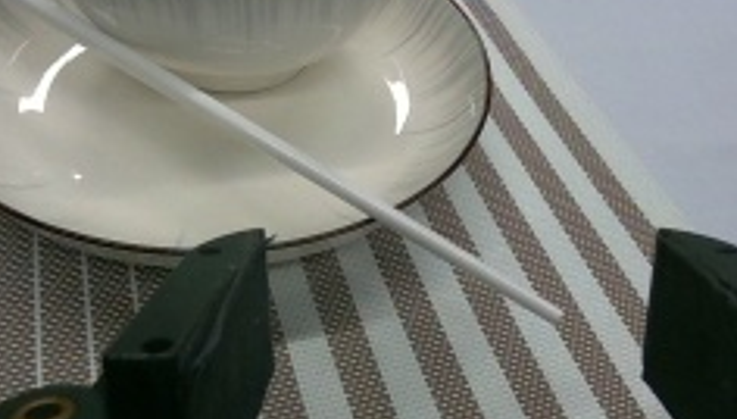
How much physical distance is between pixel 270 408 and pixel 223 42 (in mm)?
104

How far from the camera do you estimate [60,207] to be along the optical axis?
0.202 metres

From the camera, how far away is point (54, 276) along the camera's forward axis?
0.198 metres

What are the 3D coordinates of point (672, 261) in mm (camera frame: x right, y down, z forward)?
(42, 7, 91)

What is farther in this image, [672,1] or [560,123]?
[672,1]

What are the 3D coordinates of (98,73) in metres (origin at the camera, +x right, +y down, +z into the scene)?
(-0.097, -0.049, 0.250)

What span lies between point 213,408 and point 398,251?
14.5 centimetres

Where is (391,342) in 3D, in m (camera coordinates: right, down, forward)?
(0.007, 0.038, 0.193)

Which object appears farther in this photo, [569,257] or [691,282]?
[569,257]

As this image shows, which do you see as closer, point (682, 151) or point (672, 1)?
point (682, 151)

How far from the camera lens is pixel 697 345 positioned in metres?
0.086

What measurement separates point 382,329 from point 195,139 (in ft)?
0.313

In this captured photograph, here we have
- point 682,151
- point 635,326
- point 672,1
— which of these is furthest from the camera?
point 672,1

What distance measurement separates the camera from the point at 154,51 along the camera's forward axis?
206 millimetres

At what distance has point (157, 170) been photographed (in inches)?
8.78

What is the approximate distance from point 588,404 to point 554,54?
172mm

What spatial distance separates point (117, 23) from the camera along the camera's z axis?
0.663 ft

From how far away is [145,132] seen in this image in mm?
235

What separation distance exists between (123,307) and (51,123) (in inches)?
2.99

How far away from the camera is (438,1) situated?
263mm

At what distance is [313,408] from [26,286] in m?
0.089

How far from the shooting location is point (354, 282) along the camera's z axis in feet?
0.676

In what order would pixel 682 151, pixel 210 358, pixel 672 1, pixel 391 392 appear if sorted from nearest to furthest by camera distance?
pixel 210 358
pixel 391 392
pixel 682 151
pixel 672 1
